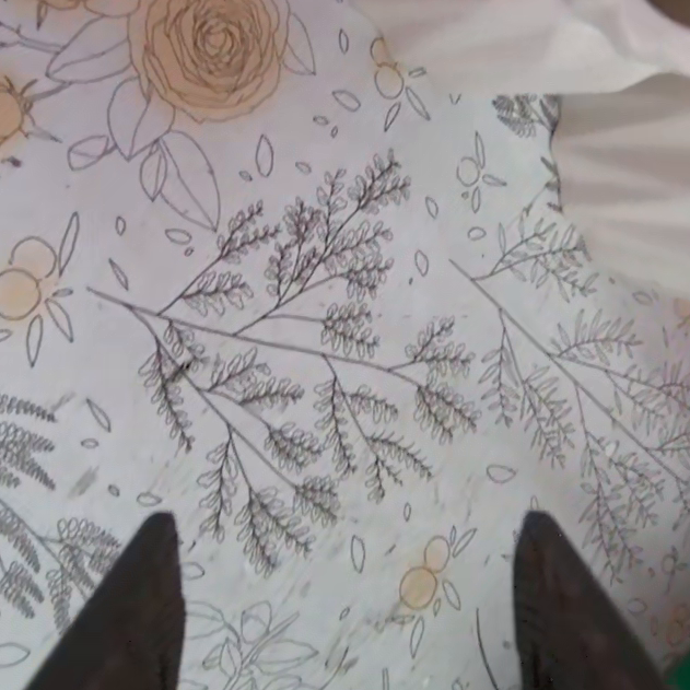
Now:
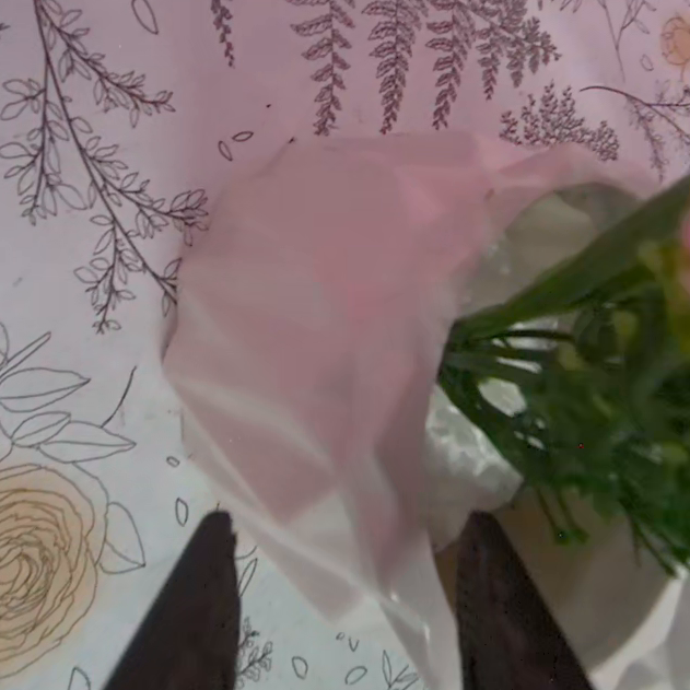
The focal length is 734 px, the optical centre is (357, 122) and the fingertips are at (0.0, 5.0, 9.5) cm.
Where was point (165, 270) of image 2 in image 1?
out of view
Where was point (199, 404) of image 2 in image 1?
out of view
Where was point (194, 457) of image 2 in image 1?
[352, 1]
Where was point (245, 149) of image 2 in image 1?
out of view
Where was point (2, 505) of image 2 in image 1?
out of view
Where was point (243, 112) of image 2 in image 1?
out of view
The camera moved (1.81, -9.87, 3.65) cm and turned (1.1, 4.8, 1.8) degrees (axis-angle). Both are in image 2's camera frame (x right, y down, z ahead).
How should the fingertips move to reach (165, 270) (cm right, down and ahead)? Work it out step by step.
Same point in image 1: out of view, so can't triangulate
Depth by eye ~ 16.4 cm
Right of the camera ~ -4.3 cm
Down from the camera ~ 3.1 cm
Offset = (right, down, depth) - fingertips = (-4.3, 3.1, 16.4) - (0.0, 5.0, 9.5) = (-4.3, -1.9, 6.9) cm
Would the fingertips close on that exact spot? no
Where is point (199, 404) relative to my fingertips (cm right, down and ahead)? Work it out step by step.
Same point in image 1: out of view, so can't triangulate
Depth by eye ~ 15.3 cm
Right of the camera ~ -3.3 cm
Down from the camera ~ 5.5 cm
Offset = (right, down, depth) - fingertips = (-3.3, 5.5, 15.3) - (0.0, 5.0, 9.5) = (-3.3, 0.5, 5.8) cm
Would the fingertips close on that exact spot? no
